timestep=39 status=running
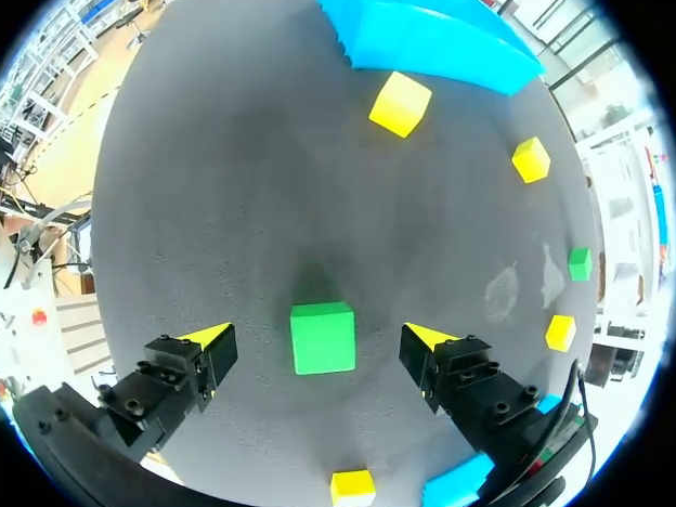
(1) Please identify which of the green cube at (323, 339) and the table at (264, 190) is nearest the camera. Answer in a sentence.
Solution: Comparing the green cube at (323, 339) and the table at (264, 190), the smaller distance from the camera belongs to the green cube.
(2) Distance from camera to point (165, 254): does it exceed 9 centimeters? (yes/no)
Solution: yes
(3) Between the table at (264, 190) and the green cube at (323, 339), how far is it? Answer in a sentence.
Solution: In the real scene, the green cube at (323, 339) and the table at (264, 190) are separated by 8.9 centimeters, point to point.
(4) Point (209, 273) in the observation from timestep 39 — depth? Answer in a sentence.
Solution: Seen from the camera, point (209, 273) in the observation from timestep 39 lies at a depth of 12.1 centimeters.
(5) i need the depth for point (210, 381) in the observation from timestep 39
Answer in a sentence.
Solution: From the lens, point (210, 381) in the observation from timestep 39 is about 6.8 centimeters away.
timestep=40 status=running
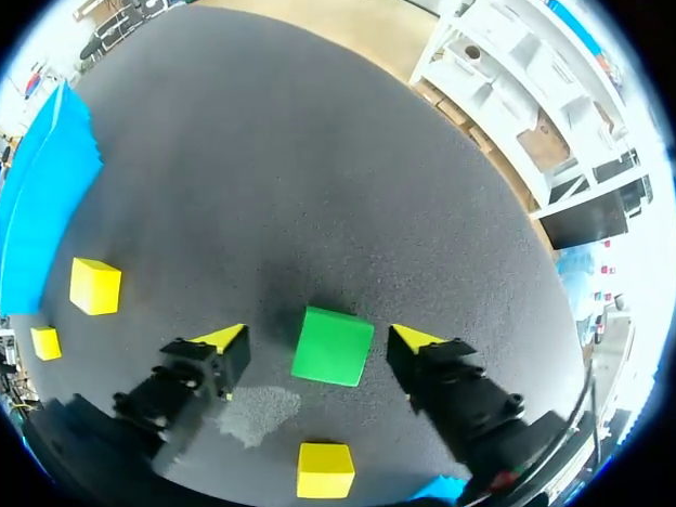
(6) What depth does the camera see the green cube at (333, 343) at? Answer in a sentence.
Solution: The estimated depth of the green cube at (333, 343) from the camera is 8.7 centimeters.
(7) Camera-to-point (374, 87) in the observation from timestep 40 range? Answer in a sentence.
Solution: The camera depth at point (374, 87) in the observation from timestep 40 is 13.7 centimeters.
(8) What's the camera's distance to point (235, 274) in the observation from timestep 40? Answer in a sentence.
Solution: Point (235, 274) in the observation from timestep 40 has a depth from the camera of 11.2 centimeters.
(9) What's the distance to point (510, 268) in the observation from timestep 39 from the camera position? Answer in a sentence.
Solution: From where the picture was taken, point (510, 268) in the observation from timestep 39 is about 14.2 centimeters away.
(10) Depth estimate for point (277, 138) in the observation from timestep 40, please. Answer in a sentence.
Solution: Point (277, 138) in the observation from timestep 40 lies at roughly 12.4 centimeters from the camera.
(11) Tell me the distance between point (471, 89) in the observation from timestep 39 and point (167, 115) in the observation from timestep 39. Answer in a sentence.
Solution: The distance separating point (471, 89) in the observation from timestep 39 and point (167, 115) in the observation from timestep 39 is roughly 27.4 centimeters.
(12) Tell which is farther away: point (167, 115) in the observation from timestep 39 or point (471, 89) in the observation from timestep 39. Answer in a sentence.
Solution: Given point (167, 115) in the observation from timestep 39 and point (471, 89) in the observation from timestep 39, the farther one from the lens is point (471, 89) in the observation from timestep 39.
